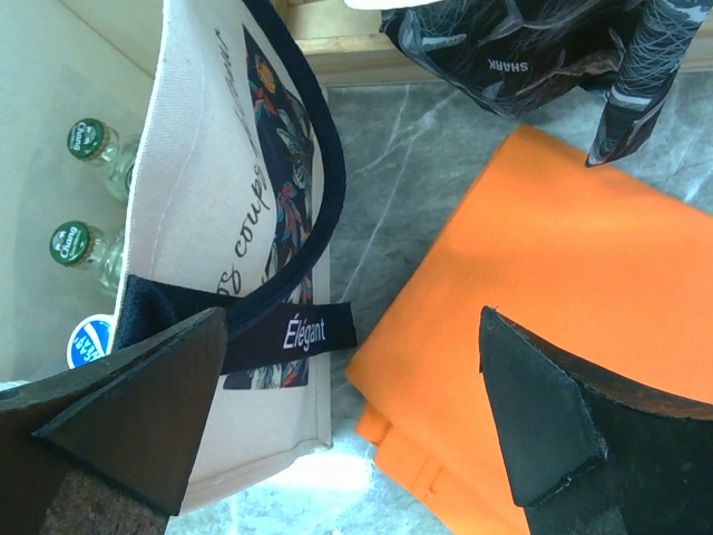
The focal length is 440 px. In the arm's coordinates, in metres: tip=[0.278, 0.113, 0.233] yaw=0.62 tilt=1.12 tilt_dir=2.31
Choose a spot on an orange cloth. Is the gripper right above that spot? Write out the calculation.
Orange cloth: pixel (557, 258)
Where the gripper would land: (420, 346)
Error right in the image: about 0.101 m
Error up in the image: about 0.062 m
Image right, in the arm's axes = (cos(yaw), sin(yaw)) = (cos(0.62), sin(0.62)) = (0.814, 0.581)
Image up, in the arm's axes = (-sin(yaw), cos(yaw)) = (-0.581, 0.814)
Move = error right * image right + error up * image up = 0.101 * (0.814, 0.581) + 0.062 * (-0.581, 0.814) = (0.046, 0.109) m
Goal = tip + move = (0.278, 0.113) + (0.046, 0.109) = (0.324, 0.222) m
Length of the move = sqrt(0.046^2 + 0.109^2) = 0.118 m
Lined up (within 0.02 m)? 0.118 >= 0.02, so no
